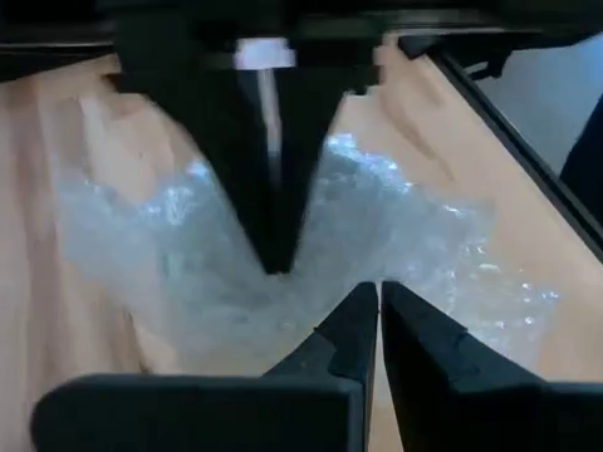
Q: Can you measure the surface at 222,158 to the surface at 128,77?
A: 3.3 centimeters
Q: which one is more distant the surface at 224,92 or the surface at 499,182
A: the surface at 499,182
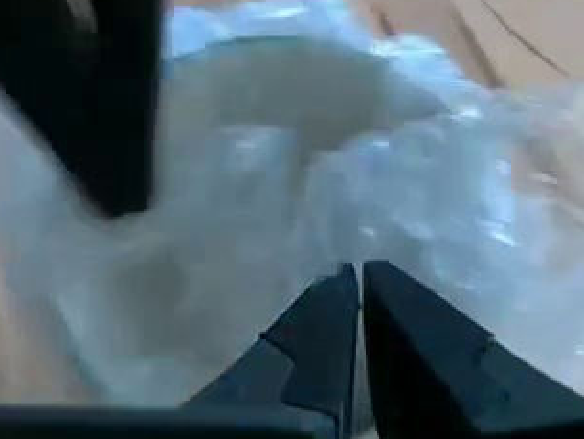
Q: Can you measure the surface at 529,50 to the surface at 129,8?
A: 20.5 centimeters
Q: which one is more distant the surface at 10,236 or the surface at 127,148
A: the surface at 10,236
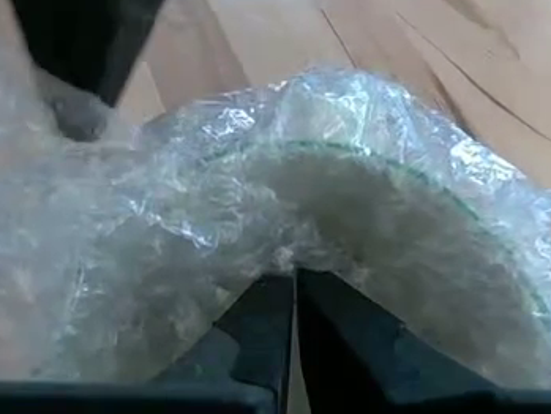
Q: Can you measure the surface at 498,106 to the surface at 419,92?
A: 3.7 centimeters
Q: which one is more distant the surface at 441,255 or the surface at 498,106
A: the surface at 498,106
